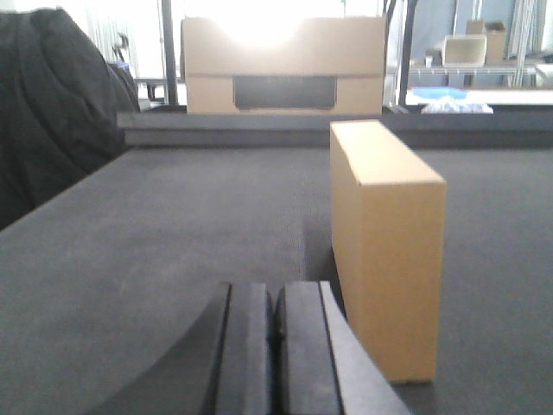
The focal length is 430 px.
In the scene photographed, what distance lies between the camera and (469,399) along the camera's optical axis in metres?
0.30

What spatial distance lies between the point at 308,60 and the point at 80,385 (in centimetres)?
83.5

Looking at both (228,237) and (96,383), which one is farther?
(228,237)

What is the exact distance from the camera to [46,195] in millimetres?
1148

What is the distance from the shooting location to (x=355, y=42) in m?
0.98

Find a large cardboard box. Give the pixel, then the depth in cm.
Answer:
(285, 65), 98.8 cm

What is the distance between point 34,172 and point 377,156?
1.06 meters

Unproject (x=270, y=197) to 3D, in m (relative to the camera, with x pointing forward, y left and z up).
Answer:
(0.693, -0.002, -0.015)

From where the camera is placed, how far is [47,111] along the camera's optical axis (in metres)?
1.10

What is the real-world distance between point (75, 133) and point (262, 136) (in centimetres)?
49.5

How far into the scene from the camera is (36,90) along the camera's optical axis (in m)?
1.09

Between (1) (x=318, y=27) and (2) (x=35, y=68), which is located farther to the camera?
(2) (x=35, y=68)

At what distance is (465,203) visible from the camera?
2.181 feet

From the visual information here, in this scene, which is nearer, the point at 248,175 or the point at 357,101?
the point at 248,175

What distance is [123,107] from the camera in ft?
3.99

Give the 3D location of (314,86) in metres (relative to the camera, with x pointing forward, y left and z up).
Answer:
(1.005, -0.108, 0.239)

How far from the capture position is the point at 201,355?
84 millimetres

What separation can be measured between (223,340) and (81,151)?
1152 millimetres
